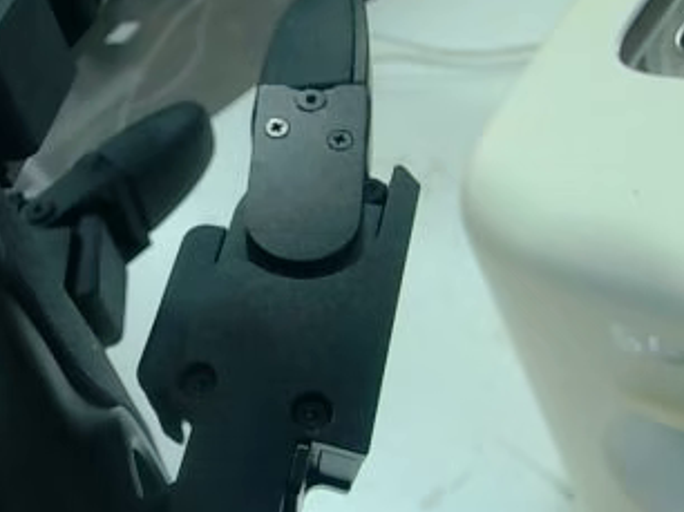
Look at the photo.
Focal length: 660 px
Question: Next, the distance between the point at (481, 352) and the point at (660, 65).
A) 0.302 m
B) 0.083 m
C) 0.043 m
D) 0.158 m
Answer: D

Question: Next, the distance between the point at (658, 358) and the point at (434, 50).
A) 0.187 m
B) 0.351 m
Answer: B

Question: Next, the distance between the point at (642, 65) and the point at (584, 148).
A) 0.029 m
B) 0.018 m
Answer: A

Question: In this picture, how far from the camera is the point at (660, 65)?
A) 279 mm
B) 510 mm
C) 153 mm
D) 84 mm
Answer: C

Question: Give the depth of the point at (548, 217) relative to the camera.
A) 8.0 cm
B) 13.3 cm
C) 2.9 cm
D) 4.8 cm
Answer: B

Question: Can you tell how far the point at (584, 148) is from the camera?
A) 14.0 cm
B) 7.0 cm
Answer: A

